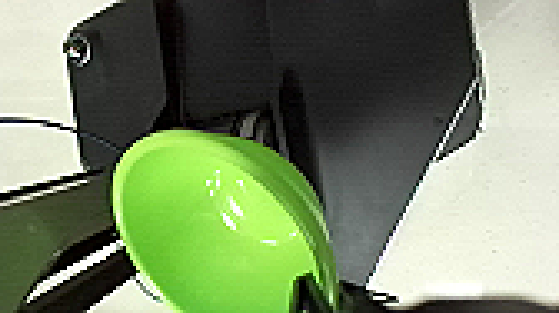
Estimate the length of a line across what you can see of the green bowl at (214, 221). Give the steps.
Actual span ≈ 11.1 cm
Edge pixels: (118, 221), (324, 221)
Apparent span = 324 - 118 = 206 px
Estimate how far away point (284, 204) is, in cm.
14.6
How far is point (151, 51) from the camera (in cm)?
49.1
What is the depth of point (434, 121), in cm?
35.2
